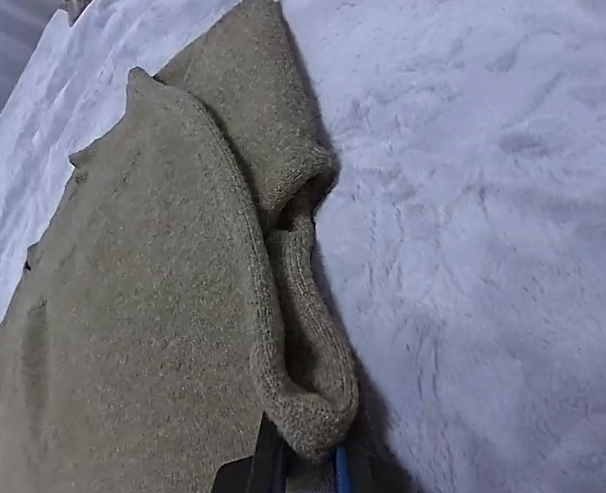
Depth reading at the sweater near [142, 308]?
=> 192 mm.
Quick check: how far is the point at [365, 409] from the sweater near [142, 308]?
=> 120 mm.
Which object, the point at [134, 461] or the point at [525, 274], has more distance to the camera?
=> The point at [134, 461].
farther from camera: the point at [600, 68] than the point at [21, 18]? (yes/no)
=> No.
